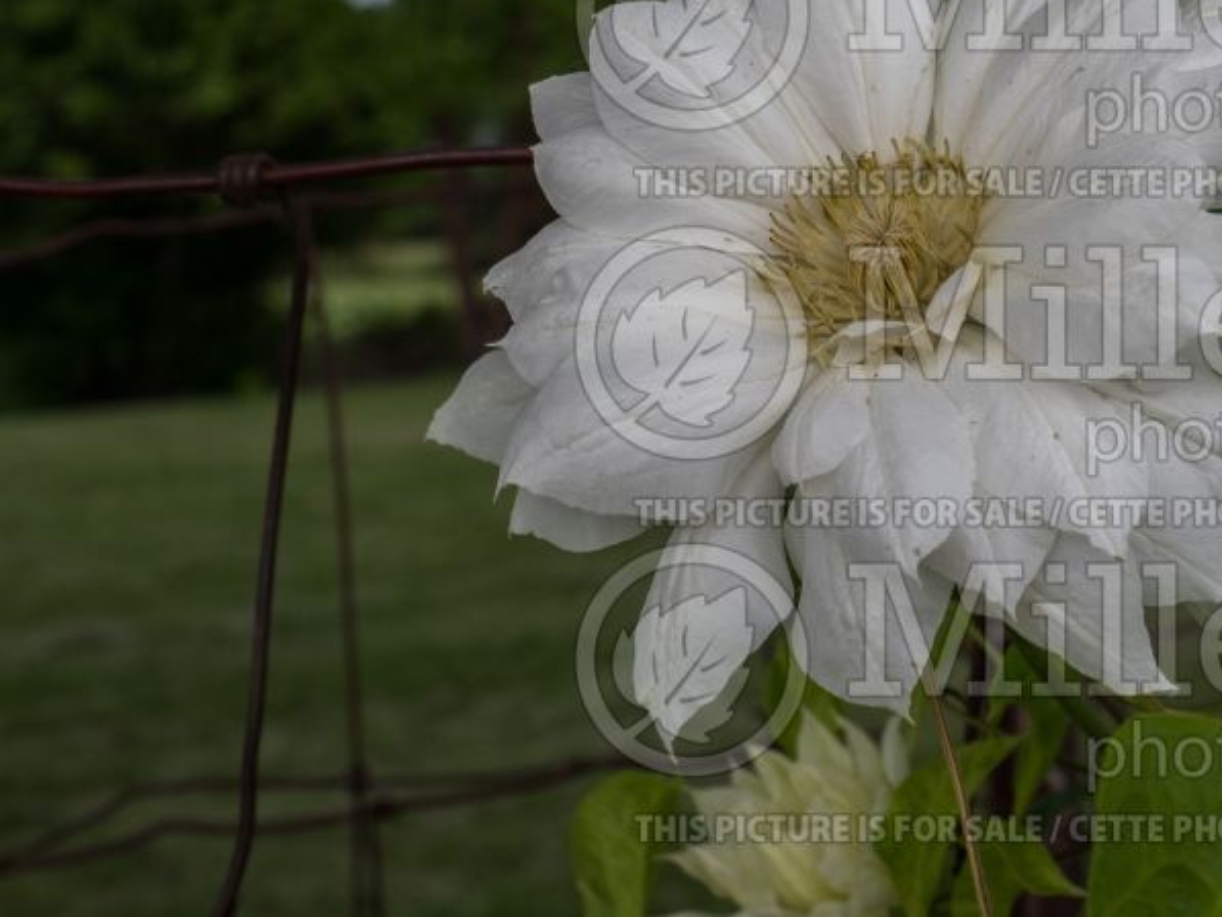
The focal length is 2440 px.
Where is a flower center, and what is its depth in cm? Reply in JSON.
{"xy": [877, 236], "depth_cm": 37.4}
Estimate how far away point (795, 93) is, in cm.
37.0
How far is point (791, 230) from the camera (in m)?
0.375
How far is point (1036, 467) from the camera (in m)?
0.327
